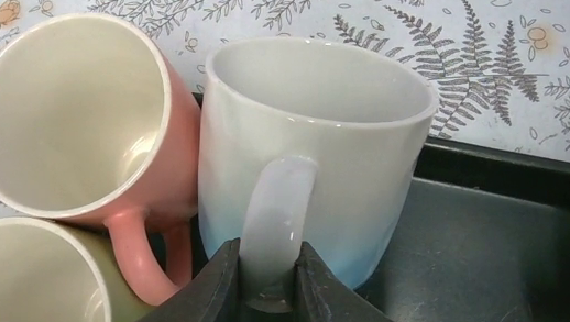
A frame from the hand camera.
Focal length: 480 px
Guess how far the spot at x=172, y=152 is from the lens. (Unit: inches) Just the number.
6.7
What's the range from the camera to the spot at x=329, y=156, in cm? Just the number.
14.8
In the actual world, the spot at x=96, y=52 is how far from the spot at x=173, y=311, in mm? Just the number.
145
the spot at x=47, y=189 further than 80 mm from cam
Yes.
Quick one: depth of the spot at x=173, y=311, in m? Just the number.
0.087
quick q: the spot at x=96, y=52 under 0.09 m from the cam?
No.
